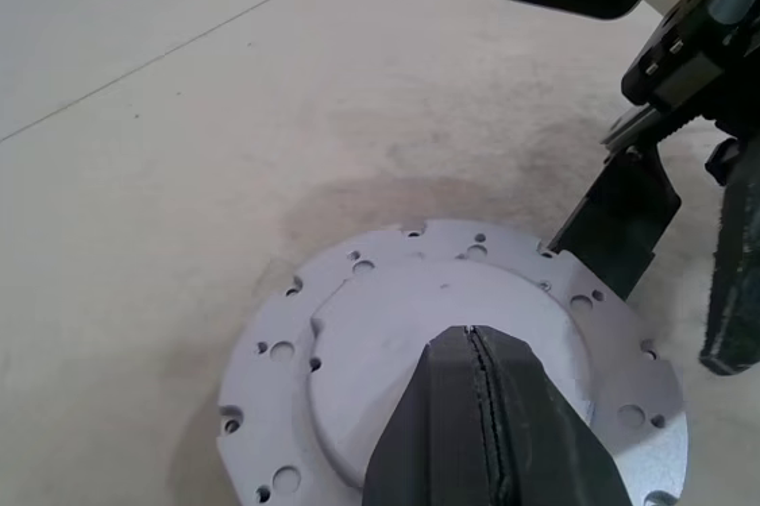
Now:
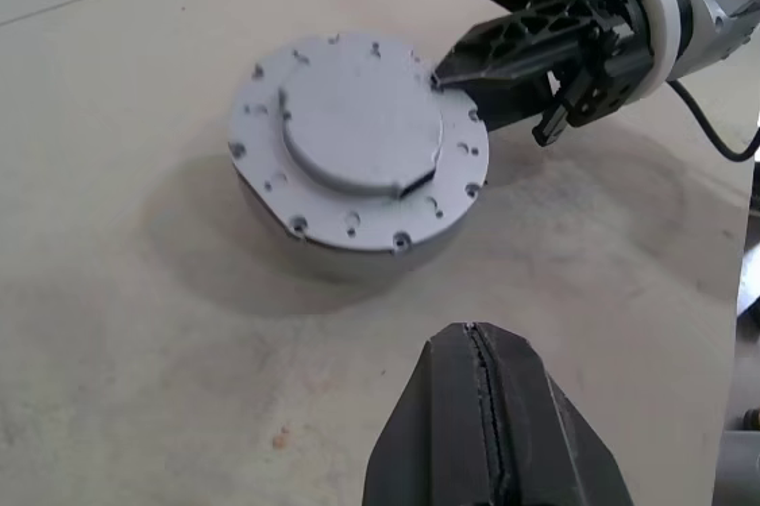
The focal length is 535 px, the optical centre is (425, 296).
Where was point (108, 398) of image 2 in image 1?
out of view
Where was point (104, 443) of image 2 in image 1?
out of view
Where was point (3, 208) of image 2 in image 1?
out of view
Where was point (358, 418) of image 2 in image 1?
out of view
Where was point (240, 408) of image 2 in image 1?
out of view
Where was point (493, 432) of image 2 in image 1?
on the gripper
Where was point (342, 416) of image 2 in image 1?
out of view
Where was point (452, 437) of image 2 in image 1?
on the gripper
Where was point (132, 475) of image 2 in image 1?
out of view
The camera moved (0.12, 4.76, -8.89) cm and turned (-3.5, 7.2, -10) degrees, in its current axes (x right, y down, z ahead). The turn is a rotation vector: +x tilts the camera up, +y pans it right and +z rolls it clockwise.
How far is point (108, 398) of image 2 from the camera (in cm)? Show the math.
Match in image 1: out of view, so can't triangulate
Depth ~ 16.5 cm
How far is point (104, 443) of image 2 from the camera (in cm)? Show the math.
Match in image 1: out of view, so can't triangulate
Depth ~ 15.7 cm
